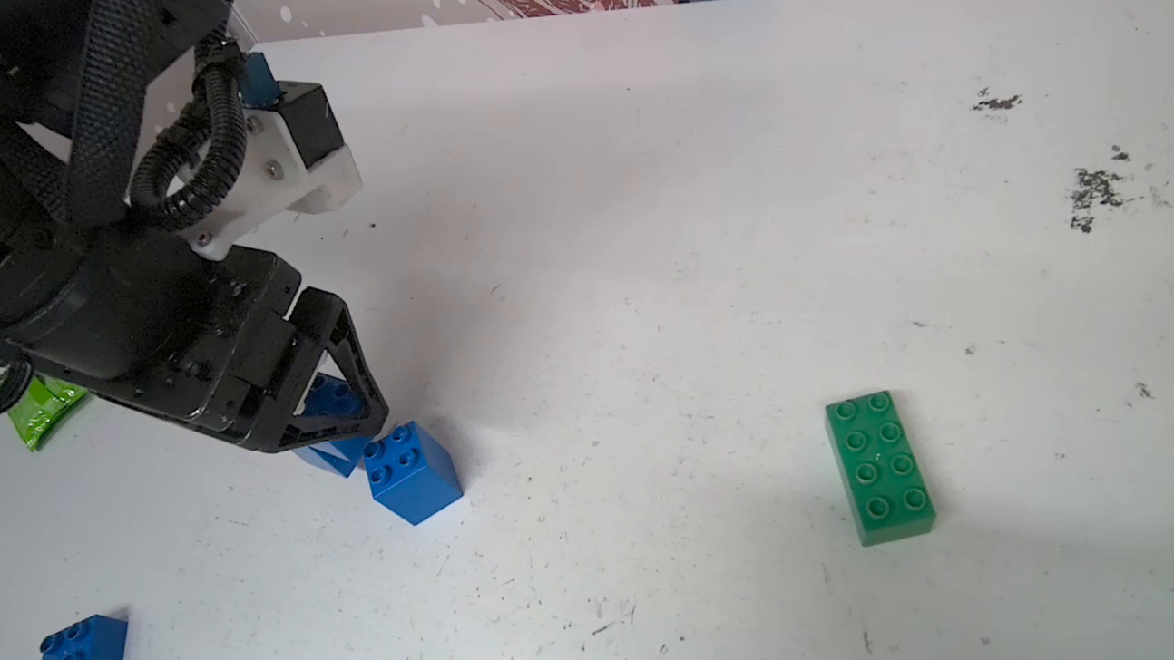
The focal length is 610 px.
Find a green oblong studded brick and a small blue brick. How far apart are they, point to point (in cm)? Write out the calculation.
Green oblong studded brick: pixel (871, 445), depth ≈ 28.8 cm
Small blue brick: pixel (79, 653), depth ≈ 33.4 cm
Difference across the image ≈ 43.2 cm
Depth difference = 33.4 - 28.8 = 4.6 cm
Distance = √(difference across the image² + depth difference²) = √(43.2² + 4.6²) = 43.4 cm
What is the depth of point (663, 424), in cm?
34.2
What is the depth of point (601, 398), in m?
0.360
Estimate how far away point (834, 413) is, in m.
0.300
